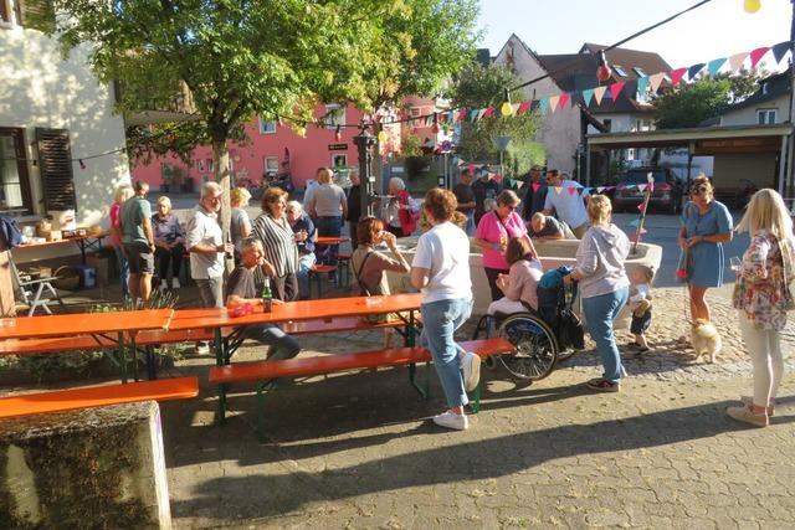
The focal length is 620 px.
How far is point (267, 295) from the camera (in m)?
4.832
